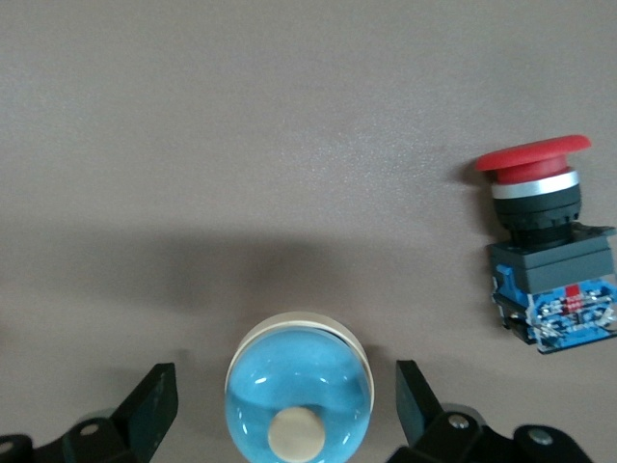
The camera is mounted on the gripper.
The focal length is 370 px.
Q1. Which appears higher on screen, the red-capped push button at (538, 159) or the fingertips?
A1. The red-capped push button at (538, 159) is higher in the 2D image.

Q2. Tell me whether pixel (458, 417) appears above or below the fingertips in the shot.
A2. In the shot, pixel (458, 417) is below the fingertips.

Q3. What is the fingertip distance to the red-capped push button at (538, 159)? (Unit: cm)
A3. It measures 12.9 centimeters.

